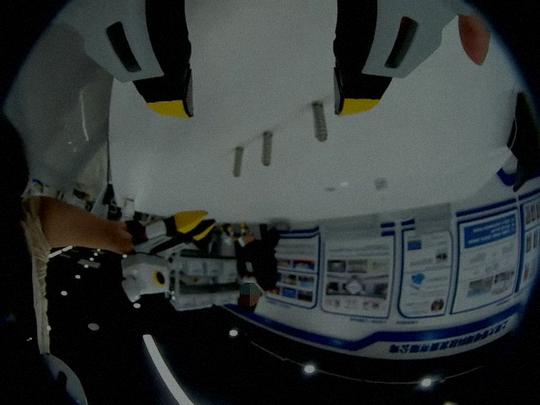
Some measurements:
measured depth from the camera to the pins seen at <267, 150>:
0.27 m
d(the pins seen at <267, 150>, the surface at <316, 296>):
2.42 m
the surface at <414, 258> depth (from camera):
1.40 m
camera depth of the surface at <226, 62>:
0.15 m
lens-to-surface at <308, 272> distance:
2.31 m
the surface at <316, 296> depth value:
2.11 m
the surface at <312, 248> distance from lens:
2.37 m
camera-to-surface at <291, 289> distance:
2.41 m
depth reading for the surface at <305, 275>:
2.32 m
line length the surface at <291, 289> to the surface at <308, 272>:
0.41 m
